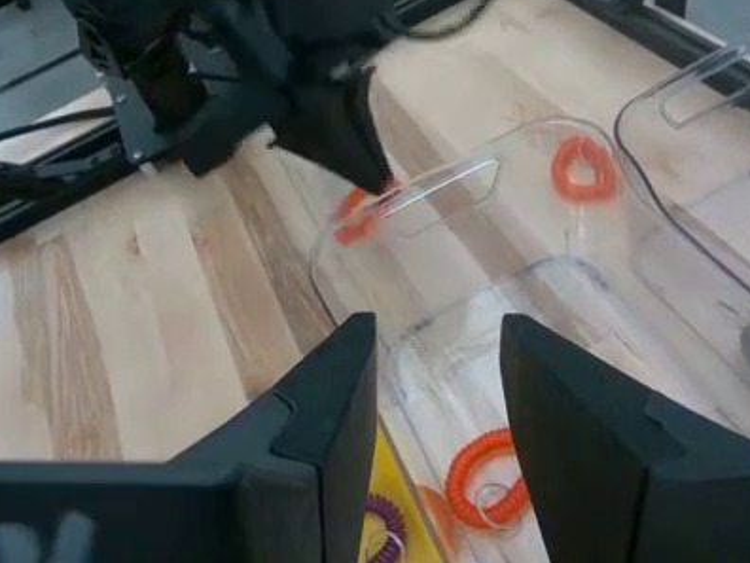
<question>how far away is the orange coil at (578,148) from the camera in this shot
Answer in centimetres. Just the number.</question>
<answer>45.2</answer>
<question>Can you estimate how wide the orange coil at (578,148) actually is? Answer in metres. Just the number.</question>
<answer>0.043</answer>
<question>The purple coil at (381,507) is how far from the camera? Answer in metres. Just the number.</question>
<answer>0.322</answer>
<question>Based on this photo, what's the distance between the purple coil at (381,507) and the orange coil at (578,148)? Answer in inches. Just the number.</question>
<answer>11.1</answer>
